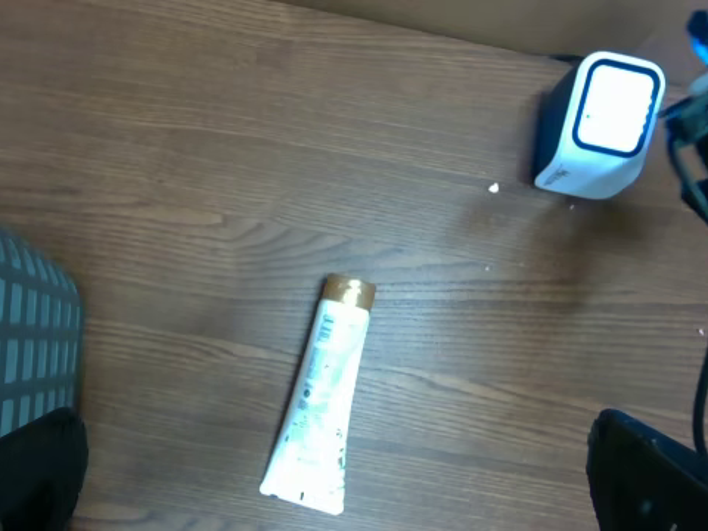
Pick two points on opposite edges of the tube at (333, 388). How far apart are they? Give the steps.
Actual size ≈ 21.0 cm
Endpoints: (299, 503), (365, 282)
Size in the image = √((365 − 299)² + (503 − 282)²) = 231 px
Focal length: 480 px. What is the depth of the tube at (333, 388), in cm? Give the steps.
Distance = focal length × actual size / size in the image = 480 × 21.0 / 231 = 43.6 cm
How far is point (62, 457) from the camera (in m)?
0.086
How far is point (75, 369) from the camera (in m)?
0.422
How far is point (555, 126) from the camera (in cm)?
49.0
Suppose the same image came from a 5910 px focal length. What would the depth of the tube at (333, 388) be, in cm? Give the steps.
Distance = focal length × actual size / size in the image = 5910 × 21.0 / 231 = 537.3 cm
